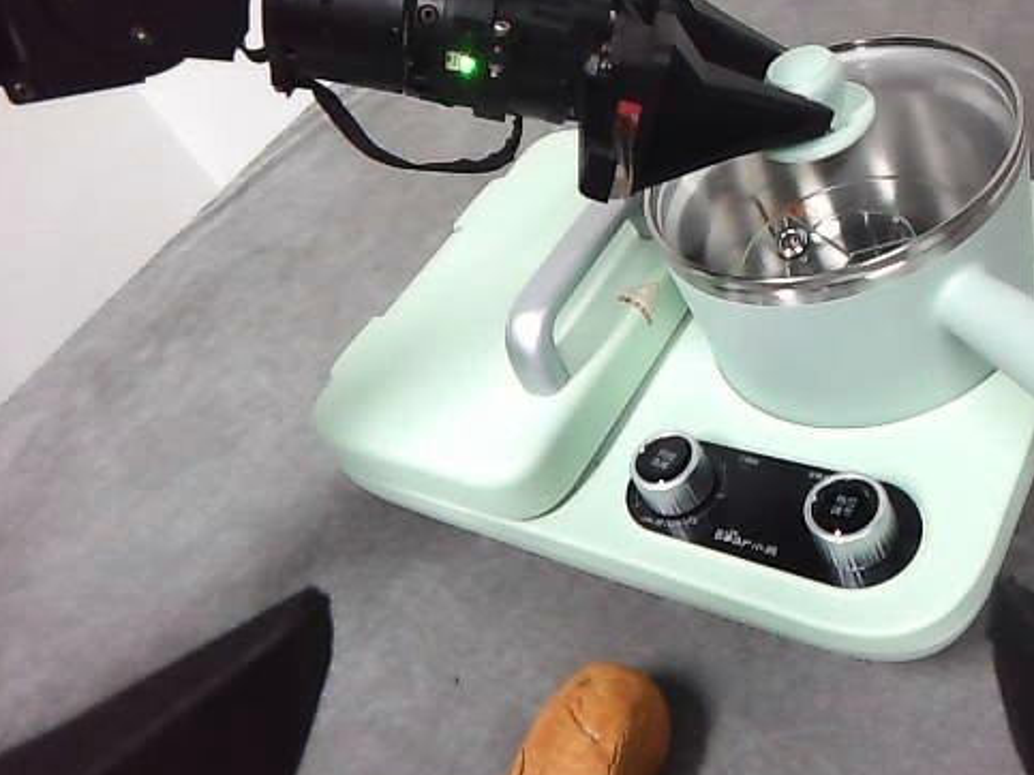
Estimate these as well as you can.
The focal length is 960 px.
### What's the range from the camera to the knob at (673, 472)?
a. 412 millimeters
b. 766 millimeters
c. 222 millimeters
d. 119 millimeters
a

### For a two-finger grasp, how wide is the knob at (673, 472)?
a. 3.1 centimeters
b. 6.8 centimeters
a

